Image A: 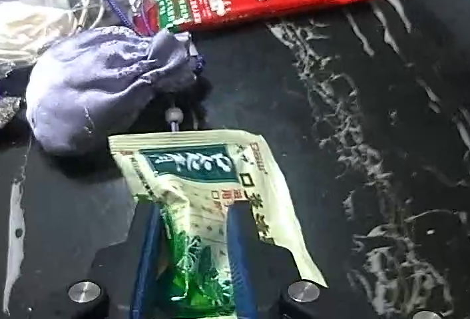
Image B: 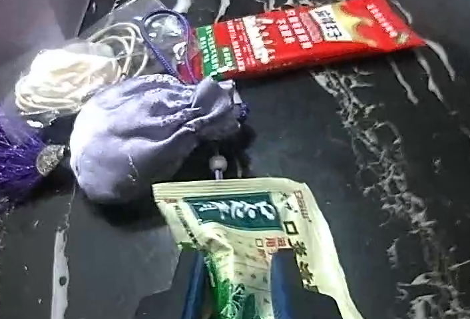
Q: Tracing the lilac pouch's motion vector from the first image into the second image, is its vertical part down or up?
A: down
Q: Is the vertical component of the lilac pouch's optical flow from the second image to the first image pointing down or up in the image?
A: up
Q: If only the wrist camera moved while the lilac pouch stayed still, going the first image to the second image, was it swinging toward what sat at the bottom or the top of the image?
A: the top
